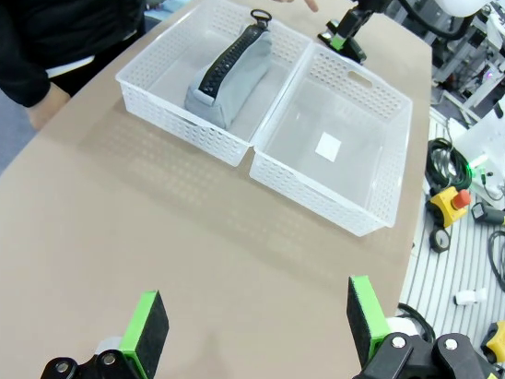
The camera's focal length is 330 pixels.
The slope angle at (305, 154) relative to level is 1°.
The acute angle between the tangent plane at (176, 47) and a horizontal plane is 82°.
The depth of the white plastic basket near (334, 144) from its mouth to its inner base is 0.072 m.
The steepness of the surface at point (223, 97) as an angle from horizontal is 68°.
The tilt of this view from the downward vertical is 31°.
